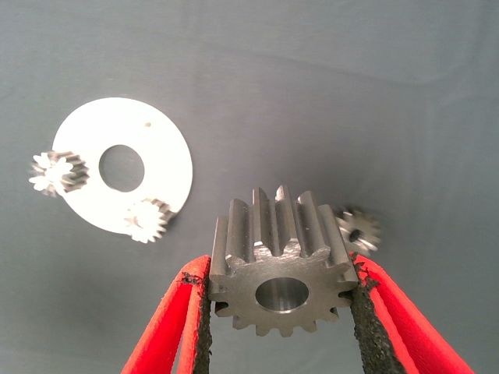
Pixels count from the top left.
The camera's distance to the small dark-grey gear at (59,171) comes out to 10.7 inches.
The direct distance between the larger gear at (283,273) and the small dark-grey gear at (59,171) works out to 10.7 inches.
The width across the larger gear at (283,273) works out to 1.4 inches.
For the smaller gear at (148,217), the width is 1.6 inches.
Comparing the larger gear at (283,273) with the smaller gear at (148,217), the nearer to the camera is the larger gear.
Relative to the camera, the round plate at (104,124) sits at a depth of 11.2 inches.
